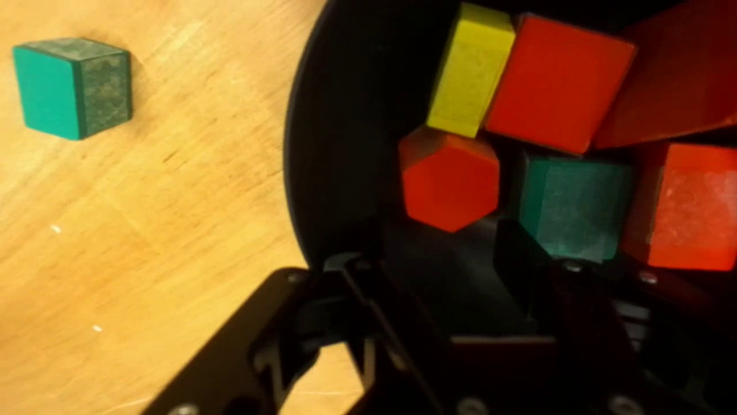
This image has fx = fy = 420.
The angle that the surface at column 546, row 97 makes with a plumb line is 86 deg.
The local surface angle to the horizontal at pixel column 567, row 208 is 6 deg.
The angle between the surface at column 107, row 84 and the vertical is 0 deg.
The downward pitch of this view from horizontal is 62 deg.
